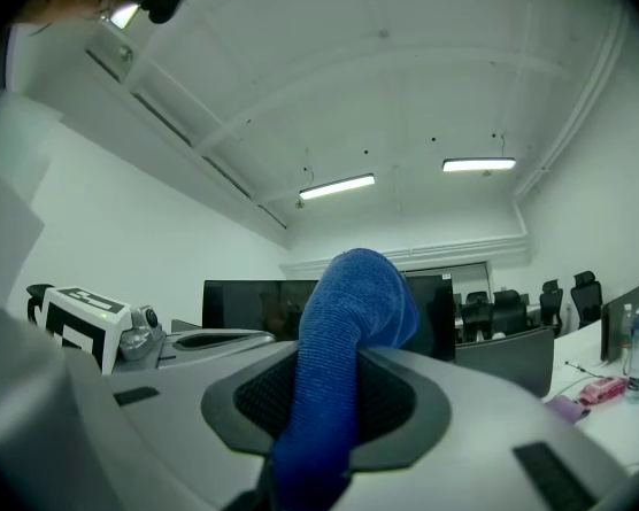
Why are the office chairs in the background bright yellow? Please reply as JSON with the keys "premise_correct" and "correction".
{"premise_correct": false, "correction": "The office chairs are black, not bright yellow."}
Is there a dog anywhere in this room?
No, none visible.
How far is pixel (235, 159) from where the picture was taken?
Approximately 2.6 m
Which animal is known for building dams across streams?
Beavers are known for building dams across streams.
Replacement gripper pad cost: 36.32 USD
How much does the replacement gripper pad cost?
The replacement gripper pad costs 36.32 USD.
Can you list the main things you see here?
Blue fabric-like object, monitors, office chairs, ceiling lights, bottles, pink item, white-and-black device, desk.
